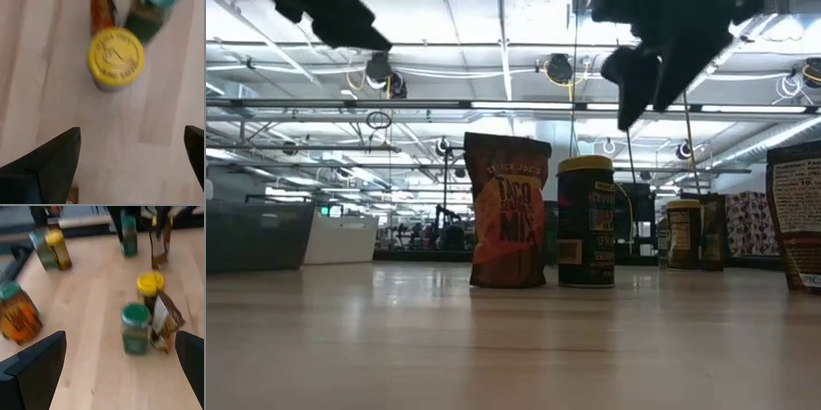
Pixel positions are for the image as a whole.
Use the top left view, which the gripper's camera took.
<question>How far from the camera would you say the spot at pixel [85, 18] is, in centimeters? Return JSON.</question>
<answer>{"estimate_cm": 26.1}</answer>
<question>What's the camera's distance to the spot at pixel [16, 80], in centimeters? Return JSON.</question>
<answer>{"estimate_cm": 26.2}</answer>
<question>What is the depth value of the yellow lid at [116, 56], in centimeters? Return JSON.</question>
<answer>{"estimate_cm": 15.3}</answer>
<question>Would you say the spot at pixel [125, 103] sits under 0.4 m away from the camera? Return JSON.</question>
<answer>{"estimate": true}</answer>
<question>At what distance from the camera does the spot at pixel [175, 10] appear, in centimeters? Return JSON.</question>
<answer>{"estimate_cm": 26.1}</answer>
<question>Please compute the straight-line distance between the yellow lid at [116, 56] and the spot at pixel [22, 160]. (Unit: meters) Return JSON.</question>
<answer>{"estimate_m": 0.111}</answer>
